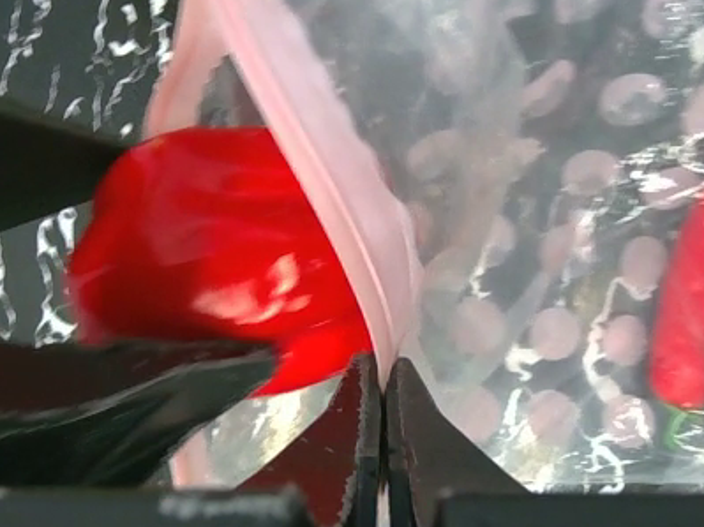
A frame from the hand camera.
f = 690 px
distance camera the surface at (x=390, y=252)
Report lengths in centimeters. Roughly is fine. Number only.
13
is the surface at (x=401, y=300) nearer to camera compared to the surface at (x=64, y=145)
Yes
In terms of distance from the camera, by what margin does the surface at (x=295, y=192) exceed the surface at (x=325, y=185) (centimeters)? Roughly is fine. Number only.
5
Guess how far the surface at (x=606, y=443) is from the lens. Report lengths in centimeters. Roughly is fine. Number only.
35
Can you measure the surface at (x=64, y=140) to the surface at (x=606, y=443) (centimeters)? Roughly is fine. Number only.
29
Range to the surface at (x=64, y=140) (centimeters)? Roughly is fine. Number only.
19
